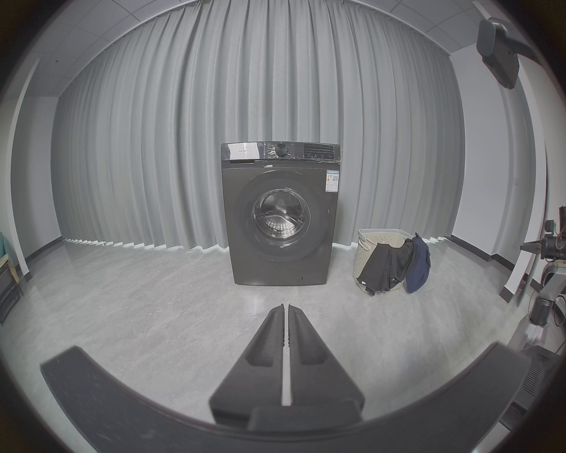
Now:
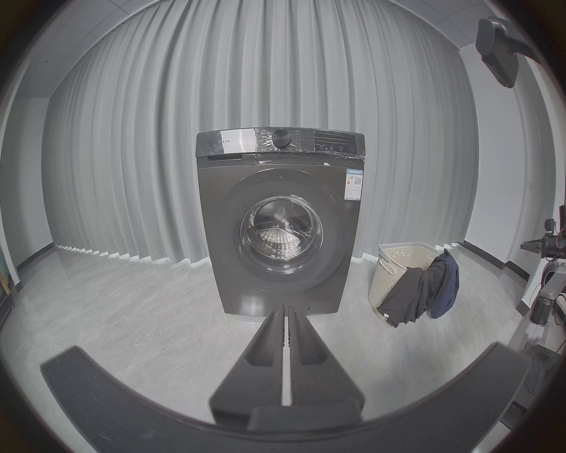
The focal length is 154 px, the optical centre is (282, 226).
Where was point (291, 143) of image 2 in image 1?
[287, 152]
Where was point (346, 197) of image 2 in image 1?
[327, 190]
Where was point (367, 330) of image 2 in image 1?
[350, 298]
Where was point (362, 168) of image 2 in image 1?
[338, 169]
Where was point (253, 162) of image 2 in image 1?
[261, 166]
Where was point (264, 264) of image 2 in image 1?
[268, 240]
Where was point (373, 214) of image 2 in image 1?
[359, 208]
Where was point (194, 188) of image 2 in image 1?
[208, 184]
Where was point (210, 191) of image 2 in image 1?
[230, 185]
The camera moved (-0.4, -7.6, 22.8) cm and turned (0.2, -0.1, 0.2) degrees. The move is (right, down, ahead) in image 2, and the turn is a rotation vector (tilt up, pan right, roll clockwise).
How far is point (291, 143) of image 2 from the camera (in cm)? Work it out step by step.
Same point in image 1: (287, 152)
Lens distortion: too large to triangulate
Depth by eye ≈ 45.7 cm
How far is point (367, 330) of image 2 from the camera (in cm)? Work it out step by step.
Same point in image 1: (350, 298)
Lens distortion: too large to triangulate
Depth by eye ≈ 61.2 cm
